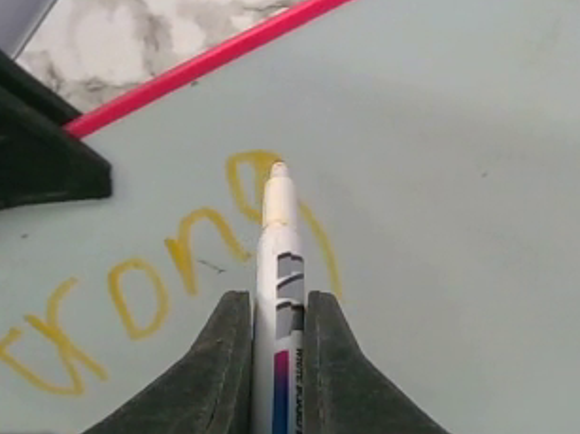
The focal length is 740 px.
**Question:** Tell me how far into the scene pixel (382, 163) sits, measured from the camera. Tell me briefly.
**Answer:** Somewhere near 25.9 centimetres.

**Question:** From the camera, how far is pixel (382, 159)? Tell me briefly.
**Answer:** Maybe 25.8 centimetres.

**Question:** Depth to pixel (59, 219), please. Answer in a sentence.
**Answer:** The depth is 25.5 centimetres.

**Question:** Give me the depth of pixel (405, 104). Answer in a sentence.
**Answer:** It's roughly 25.0 centimetres from the lens.

